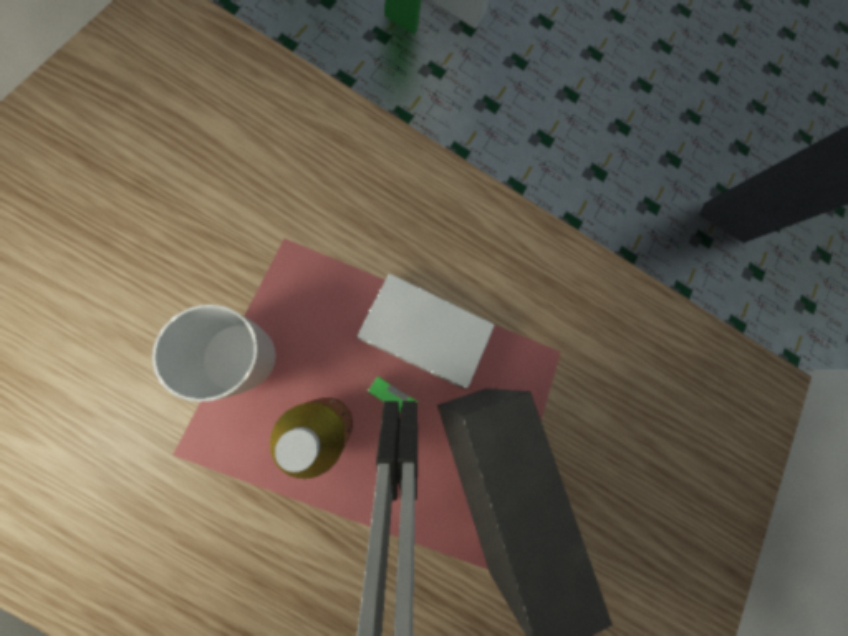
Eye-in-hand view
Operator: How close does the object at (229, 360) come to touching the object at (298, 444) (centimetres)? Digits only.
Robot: 5
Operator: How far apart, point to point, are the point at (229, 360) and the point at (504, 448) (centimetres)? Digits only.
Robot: 32
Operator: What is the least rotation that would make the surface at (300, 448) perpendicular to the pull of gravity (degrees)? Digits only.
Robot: 0
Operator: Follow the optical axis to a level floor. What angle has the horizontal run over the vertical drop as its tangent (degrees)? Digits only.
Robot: 13
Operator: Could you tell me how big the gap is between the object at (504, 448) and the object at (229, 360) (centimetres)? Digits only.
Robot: 20
